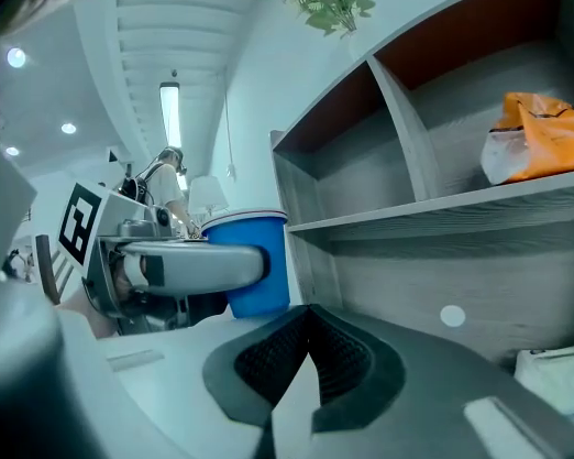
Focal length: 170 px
Question: Which of the two, the point at (416, 253) or the point at (285, 129), is further from the camera?
Answer: The point at (285, 129) is the more distant one.

Question: Looking at this photo, what's the depth of the point at (434, 155)?
Answer: 19.5cm.

Question: farther from camera: the point at (247, 156) than the point at (266, 129)? Write 1 for yes and 0 for no.
Answer: 1

Question: Is the point at (368, 283) less than 20cm out from the lens? Write 1 for yes and 0 for no.
Answer: 0

